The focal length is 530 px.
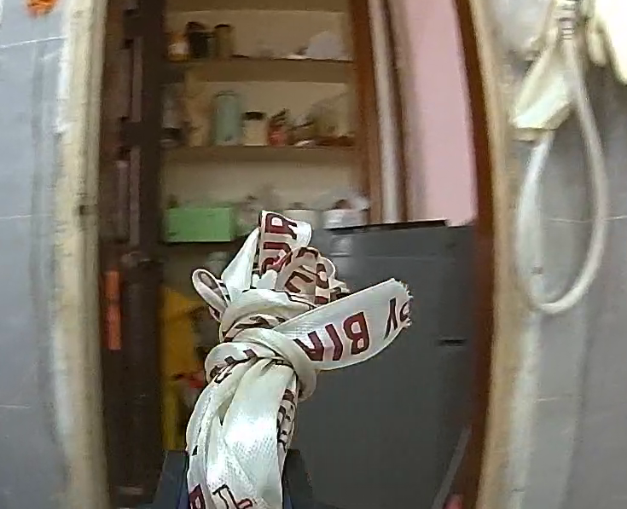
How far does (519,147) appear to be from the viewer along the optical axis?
82.7 cm

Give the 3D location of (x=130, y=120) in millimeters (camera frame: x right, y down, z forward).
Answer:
(-559, -435, 1547)

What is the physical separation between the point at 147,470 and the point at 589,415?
128.2 centimetres

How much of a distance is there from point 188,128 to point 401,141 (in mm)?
828

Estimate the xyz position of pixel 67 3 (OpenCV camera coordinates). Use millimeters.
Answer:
(-383, -435, 735)

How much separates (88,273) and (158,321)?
0.797 meters

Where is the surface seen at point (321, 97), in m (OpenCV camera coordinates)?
(0.048, -0.671, 2.183)

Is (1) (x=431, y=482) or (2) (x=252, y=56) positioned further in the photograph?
(2) (x=252, y=56)

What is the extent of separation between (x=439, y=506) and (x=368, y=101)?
4.976ft

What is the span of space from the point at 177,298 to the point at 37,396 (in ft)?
3.132

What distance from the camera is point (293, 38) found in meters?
2.175

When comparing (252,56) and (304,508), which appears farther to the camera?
(252,56)

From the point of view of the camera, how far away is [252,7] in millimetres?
2181

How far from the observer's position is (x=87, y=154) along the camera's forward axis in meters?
0.758

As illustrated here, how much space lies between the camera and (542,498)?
0.802 m

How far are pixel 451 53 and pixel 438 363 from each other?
2.902 ft

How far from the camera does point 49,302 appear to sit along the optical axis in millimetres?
712

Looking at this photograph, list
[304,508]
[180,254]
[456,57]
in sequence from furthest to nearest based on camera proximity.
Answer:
[180,254] → [456,57] → [304,508]

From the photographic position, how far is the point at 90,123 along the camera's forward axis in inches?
30.07

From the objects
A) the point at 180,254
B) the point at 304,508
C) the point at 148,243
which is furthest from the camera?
the point at 180,254

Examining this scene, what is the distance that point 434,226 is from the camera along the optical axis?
1213mm

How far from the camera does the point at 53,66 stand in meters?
0.728

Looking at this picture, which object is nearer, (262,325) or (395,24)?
(262,325)
